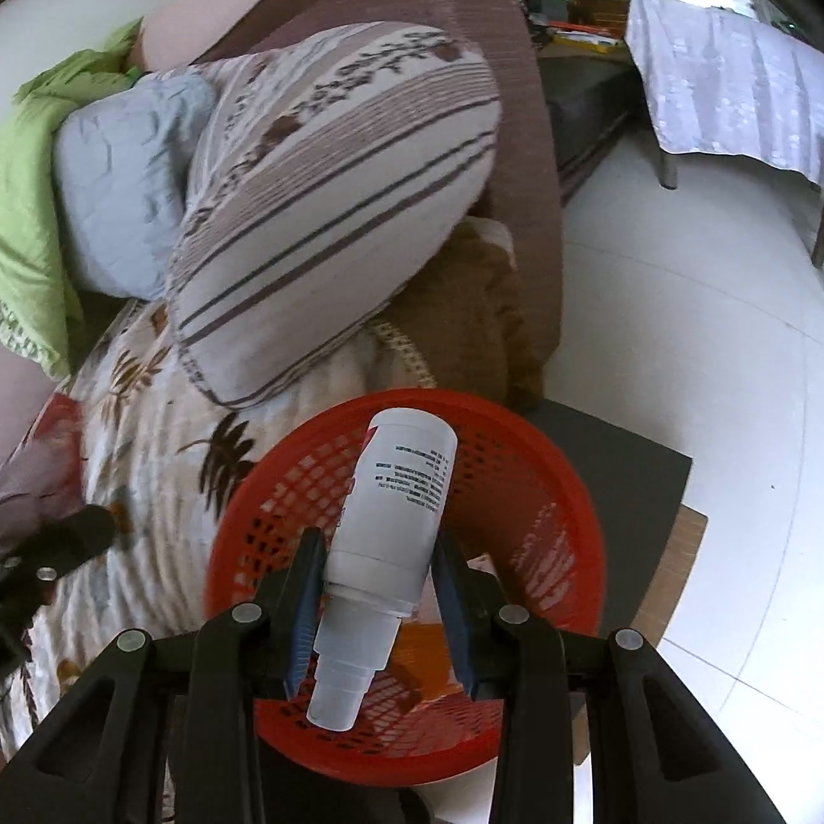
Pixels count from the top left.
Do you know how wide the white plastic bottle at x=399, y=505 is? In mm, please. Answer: around 28 mm
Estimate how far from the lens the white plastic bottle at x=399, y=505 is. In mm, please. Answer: around 106 mm
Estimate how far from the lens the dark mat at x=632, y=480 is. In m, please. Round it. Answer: around 0.31 m
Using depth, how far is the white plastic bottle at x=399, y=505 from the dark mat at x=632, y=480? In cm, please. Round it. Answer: around 31 cm
